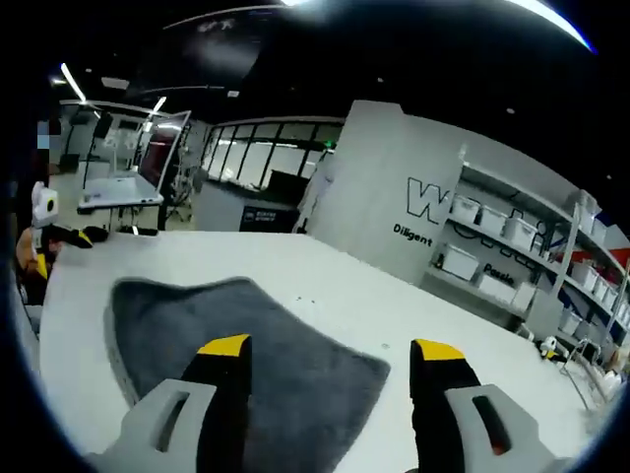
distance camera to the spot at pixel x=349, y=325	45 centimetres.
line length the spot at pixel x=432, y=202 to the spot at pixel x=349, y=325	237 centimetres.
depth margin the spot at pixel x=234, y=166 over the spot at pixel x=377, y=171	251 centimetres.
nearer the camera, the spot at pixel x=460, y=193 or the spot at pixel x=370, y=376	The spot at pixel x=370, y=376.
